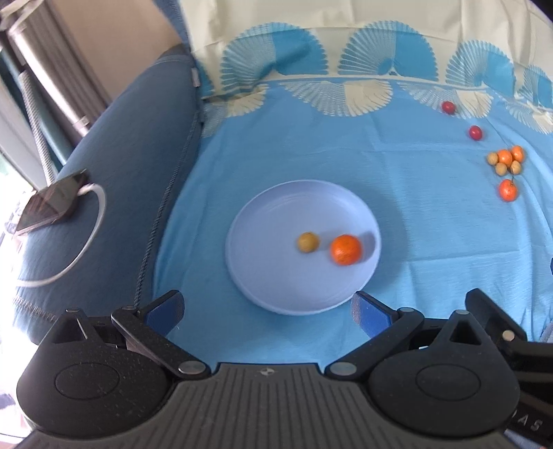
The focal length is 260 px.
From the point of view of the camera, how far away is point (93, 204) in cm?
26.8

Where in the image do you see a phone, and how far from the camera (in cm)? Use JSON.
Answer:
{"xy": [52, 203], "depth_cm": 25.5}

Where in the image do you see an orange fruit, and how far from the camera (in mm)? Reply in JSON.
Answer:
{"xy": [345, 249], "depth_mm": 301}

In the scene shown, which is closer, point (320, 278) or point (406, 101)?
point (320, 278)

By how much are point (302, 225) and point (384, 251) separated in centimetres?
11.9

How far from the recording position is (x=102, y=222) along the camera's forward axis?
273 mm

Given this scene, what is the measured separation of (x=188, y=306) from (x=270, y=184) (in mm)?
232

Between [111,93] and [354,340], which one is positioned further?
[111,93]

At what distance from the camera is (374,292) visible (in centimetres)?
29.2

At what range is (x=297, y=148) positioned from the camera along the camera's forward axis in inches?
17.78

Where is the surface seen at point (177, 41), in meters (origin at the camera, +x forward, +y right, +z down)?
(0.639, -0.304, -0.629)

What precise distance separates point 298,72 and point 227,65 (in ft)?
0.564

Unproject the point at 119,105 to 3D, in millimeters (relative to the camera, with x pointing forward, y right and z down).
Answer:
(404, -299, -250)

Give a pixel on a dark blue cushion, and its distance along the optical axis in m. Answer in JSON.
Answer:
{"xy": [114, 165], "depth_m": 0.318}

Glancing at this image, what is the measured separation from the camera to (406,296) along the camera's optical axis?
0.915 ft

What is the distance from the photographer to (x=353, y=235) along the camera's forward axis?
1.087ft

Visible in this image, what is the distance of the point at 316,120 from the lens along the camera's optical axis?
1.574ft

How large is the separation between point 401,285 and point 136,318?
299 millimetres

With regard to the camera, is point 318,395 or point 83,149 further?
point 83,149

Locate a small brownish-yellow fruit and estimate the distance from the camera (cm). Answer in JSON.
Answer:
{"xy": [307, 242], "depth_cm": 32.7}

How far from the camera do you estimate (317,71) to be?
534 millimetres

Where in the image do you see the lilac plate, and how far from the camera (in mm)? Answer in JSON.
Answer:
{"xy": [262, 214], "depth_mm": 374}
